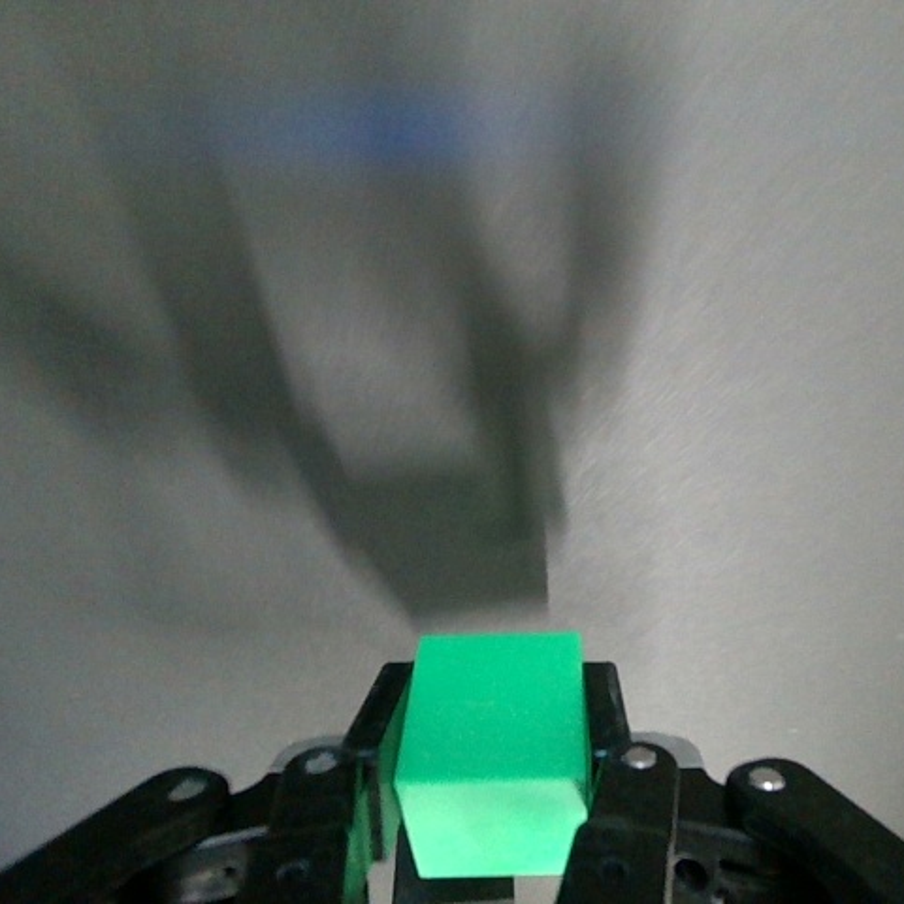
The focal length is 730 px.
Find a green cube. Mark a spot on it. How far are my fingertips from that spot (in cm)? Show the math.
Where the fingertips would meet: pixel (500, 736), depth ≈ 16.4 cm
Green cube: pixel (496, 752), depth ≈ 12.7 cm
Forward = object depth - fingertip depth = 12.7 - 16.4 = -3.7 cm
Right of the fingertips ≈ 0.2 cm
Down from the fingertips ≈ -1.1 cm
Distance = √(forward² + right² + down²) = √((-3.7)² + 0.2² + (-1.1)²) = 3.9 cm
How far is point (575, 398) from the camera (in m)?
0.145
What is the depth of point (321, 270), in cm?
12.5
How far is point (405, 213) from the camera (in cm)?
12.1
